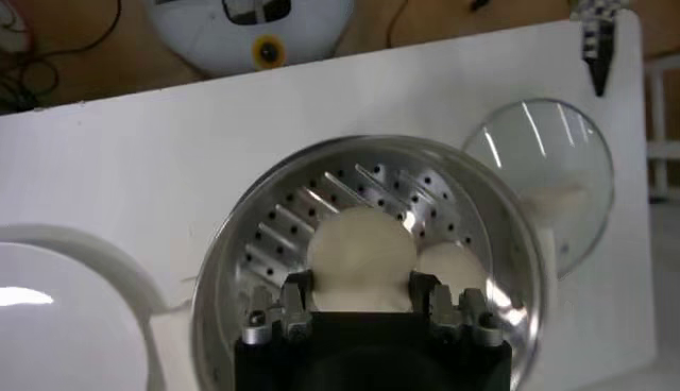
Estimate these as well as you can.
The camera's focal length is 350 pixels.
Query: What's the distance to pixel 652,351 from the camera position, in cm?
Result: 61.2 cm
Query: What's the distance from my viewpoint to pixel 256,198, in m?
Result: 0.292 m
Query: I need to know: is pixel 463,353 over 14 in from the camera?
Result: No
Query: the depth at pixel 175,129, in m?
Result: 0.434 m
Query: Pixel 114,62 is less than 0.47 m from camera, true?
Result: No
